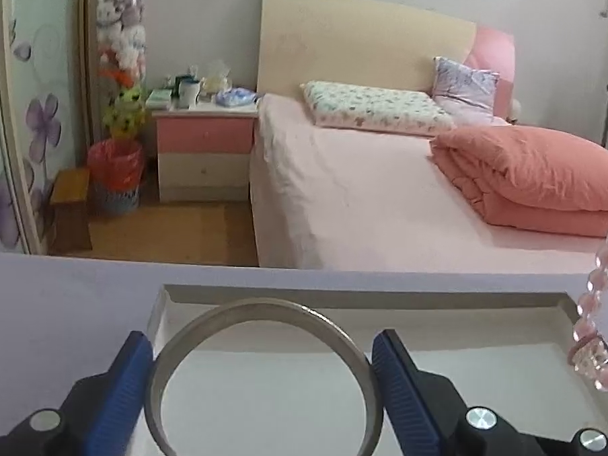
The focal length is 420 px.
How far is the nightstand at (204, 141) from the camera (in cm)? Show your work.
True span ≈ 46.6 cm
Endpoints: (204, 102), (205, 200)
Span in the image = √((205 - 204)² + (200 - 102)²) = 98 px
Depth = focal length × true span / span in the image = 420 × 46.6 / 98 = 199.7 cm
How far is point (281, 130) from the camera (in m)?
1.605
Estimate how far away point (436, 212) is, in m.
1.136
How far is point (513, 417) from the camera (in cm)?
21.8
